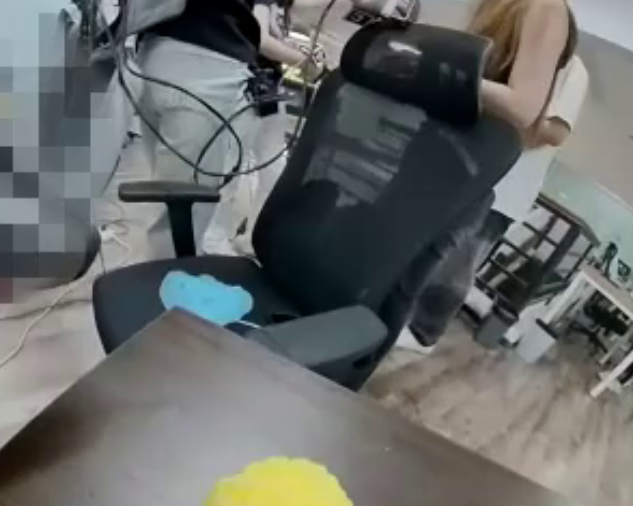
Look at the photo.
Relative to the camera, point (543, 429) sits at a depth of 1.413 m.
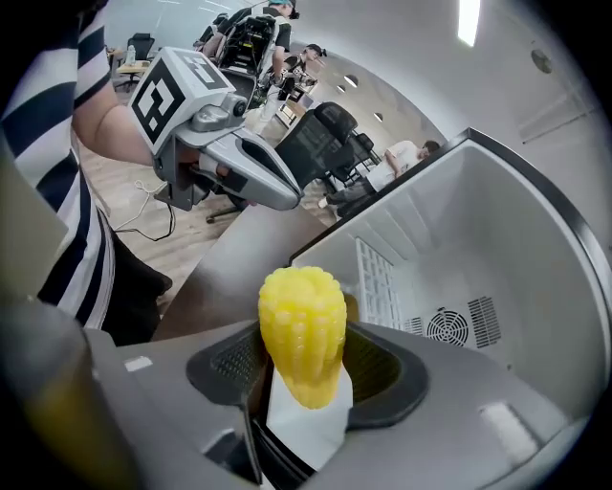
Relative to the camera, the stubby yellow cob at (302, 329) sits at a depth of 0.074 m.
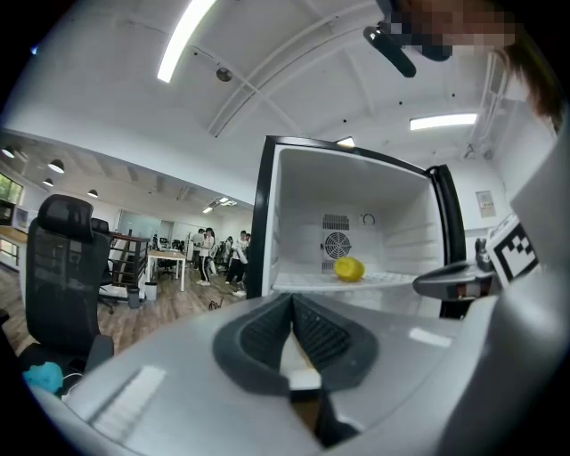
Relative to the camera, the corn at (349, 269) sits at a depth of 0.247 m.
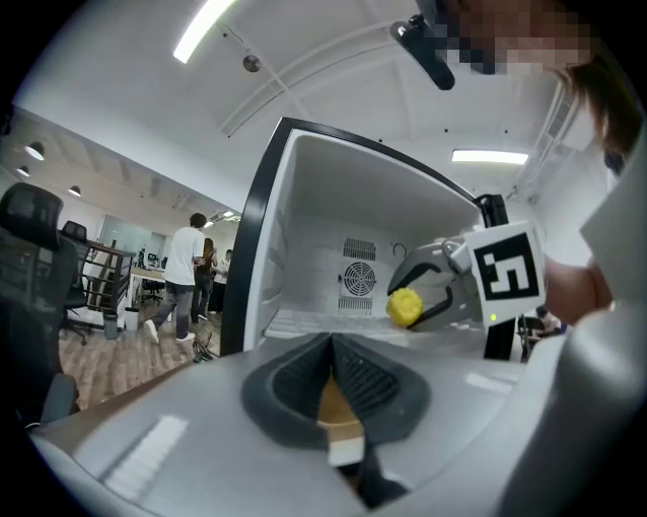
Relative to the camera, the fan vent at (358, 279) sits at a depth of 0.364 m.
